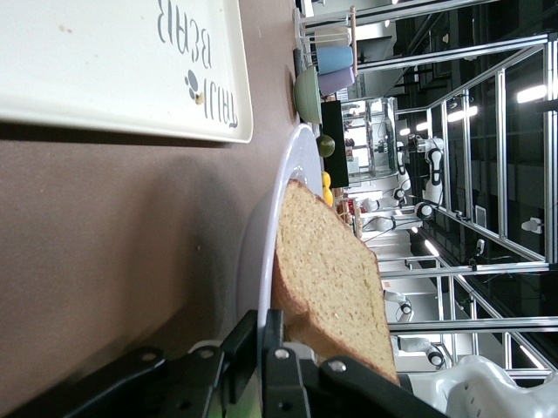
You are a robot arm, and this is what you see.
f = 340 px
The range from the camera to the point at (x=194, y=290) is 20 centimeters.
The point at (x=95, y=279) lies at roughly 12 centimeters from the camera.
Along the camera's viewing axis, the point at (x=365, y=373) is 11 centimeters out.
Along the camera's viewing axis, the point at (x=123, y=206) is 14 centimeters out.
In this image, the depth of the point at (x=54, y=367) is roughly 10 centimeters.
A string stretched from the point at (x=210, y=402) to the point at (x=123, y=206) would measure 9 centimeters.
